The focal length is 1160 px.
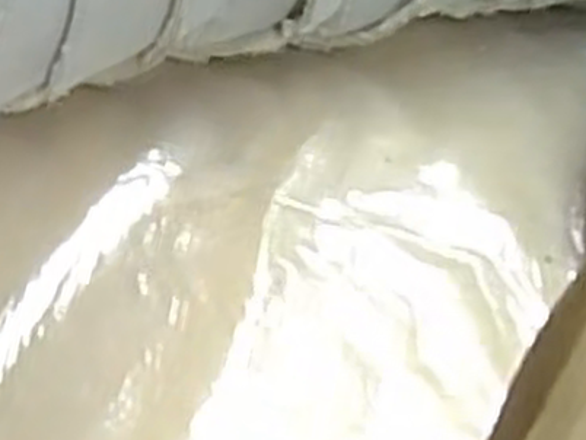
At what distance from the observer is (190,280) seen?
421mm

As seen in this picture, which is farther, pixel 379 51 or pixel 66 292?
pixel 379 51

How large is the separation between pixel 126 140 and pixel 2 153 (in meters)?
0.05

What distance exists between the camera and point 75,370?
15.54 inches

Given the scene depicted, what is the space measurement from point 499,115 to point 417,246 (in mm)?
84

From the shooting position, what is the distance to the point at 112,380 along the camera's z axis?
0.39 meters

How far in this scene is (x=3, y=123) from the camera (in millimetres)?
459

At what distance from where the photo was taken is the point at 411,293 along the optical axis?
1.392 feet

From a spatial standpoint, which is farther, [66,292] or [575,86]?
[575,86]

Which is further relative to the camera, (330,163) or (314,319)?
(330,163)

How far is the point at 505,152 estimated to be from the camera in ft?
1.56

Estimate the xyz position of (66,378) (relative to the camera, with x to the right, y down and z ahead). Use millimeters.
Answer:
(-77, 54, 392)

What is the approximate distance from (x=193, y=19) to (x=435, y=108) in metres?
0.11

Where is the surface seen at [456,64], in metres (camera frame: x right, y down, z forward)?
(0.071, -0.067, 0.505)

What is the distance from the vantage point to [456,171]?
465 millimetres

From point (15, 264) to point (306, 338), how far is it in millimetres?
108

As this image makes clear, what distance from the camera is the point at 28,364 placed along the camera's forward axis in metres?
0.40

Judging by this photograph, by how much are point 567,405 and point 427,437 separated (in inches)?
4.06

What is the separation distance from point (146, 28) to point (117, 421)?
148 millimetres

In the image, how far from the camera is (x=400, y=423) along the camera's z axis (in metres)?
0.39

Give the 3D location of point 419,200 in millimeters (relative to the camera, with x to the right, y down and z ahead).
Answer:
(49, -8, 453)
